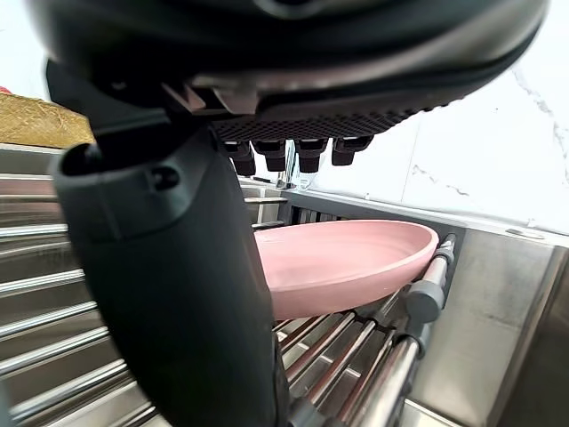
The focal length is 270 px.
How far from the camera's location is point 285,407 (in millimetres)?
90

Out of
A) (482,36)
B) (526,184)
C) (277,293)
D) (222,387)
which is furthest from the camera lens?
(526,184)

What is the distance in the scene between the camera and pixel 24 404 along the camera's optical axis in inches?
5.33

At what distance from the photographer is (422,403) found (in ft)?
0.806

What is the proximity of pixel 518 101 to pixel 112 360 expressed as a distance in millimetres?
485

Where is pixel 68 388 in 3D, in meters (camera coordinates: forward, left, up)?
(0.154, 0.128, -0.099)

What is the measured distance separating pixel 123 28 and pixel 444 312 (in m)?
0.272

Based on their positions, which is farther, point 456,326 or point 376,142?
point 376,142

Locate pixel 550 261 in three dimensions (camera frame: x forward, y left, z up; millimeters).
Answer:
(193, -189, -32)

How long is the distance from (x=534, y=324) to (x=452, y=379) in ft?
0.262

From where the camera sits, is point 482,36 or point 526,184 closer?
point 482,36

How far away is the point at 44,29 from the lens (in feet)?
0.142

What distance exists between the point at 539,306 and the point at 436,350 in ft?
0.280

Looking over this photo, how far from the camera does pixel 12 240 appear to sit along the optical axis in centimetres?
16.7

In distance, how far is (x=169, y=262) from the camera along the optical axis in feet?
0.167

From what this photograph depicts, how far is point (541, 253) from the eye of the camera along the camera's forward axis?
19.6cm

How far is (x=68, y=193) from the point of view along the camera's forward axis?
44mm

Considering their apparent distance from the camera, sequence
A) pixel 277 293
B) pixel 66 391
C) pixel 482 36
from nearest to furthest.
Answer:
pixel 482 36 → pixel 277 293 → pixel 66 391

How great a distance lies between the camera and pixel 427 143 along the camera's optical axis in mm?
377

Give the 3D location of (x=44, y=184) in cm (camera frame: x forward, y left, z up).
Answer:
(19.6, 18.0, 2.4)

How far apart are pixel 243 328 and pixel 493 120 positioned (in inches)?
16.11

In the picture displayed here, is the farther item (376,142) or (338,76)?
(376,142)

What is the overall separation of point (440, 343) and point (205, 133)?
264 millimetres
